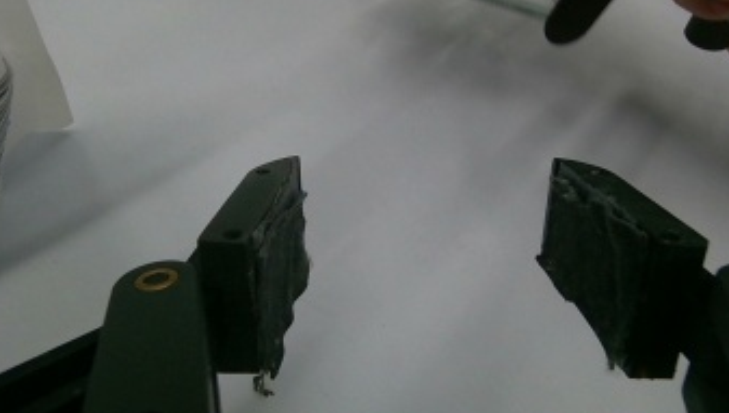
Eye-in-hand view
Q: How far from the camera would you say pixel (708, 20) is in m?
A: 0.211 m
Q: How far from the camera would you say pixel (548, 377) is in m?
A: 0.172 m
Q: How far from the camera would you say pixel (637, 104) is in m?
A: 0.269 m
